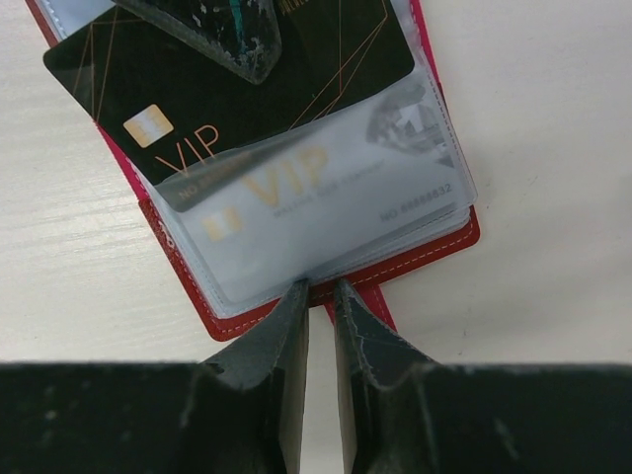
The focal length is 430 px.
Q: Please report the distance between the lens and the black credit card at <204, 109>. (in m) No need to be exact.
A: about 0.12 m
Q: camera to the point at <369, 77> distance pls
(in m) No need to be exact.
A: about 0.12 m
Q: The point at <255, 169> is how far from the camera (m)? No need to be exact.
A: about 0.13 m
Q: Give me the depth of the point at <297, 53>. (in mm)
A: about 117 mm
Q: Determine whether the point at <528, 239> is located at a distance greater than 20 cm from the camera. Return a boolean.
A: false
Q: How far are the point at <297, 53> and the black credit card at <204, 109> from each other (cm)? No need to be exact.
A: about 3 cm
